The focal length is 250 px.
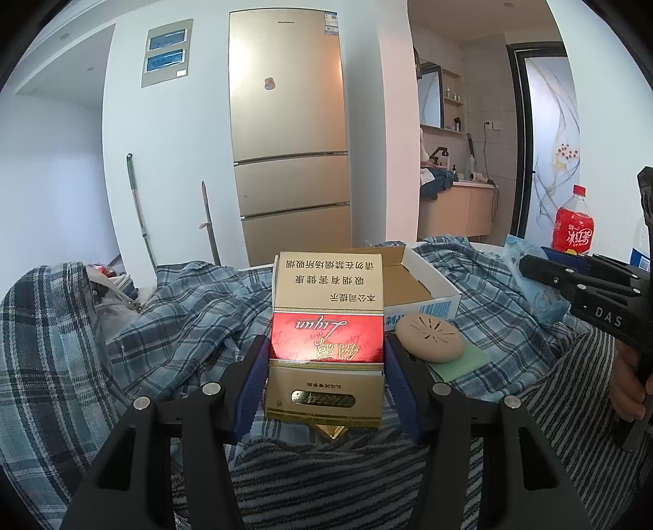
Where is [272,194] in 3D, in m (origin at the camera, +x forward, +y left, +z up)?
(1.045, 0.234, 0.354)

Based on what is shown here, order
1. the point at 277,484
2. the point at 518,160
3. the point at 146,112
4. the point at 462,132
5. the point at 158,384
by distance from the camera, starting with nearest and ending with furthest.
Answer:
the point at 277,484 → the point at 158,384 → the point at 146,112 → the point at 518,160 → the point at 462,132

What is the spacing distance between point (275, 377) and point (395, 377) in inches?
2.12

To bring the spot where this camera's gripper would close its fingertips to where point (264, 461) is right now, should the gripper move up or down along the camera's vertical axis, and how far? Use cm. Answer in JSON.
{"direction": "down", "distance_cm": 8.2}

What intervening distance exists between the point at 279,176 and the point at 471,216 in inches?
53.39

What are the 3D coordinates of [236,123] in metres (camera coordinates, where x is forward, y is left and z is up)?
(0.862, 0.375, 0.632)

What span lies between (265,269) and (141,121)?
150.5cm

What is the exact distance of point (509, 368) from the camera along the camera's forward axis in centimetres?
21.0

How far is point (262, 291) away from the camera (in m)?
0.40

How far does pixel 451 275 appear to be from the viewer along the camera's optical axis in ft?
1.35

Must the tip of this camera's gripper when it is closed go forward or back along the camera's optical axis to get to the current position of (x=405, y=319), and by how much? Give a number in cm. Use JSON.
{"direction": "forward", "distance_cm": 13.5}

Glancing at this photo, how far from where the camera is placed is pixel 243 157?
93.6cm

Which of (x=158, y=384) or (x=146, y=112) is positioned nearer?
(x=158, y=384)

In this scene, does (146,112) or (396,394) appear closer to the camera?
(396,394)

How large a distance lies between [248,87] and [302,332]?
111.4cm

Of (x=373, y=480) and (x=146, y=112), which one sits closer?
(x=373, y=480)

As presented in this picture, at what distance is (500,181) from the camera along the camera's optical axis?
5.268ft

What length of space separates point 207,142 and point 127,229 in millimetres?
780

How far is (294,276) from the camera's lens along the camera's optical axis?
0.13 m

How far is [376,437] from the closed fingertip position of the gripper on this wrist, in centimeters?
9.7

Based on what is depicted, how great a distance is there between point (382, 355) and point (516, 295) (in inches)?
13.33

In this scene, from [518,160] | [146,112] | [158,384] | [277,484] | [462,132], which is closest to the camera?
[277,484]

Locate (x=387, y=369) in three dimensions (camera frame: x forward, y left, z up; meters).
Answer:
(0.103, -0.027, -0.042)

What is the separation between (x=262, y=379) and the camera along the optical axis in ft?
0.32

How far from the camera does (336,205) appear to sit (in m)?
1.16

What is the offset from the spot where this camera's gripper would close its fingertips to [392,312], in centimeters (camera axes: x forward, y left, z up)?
(15.3, -7.7, -0.9)

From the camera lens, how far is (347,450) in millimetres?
146
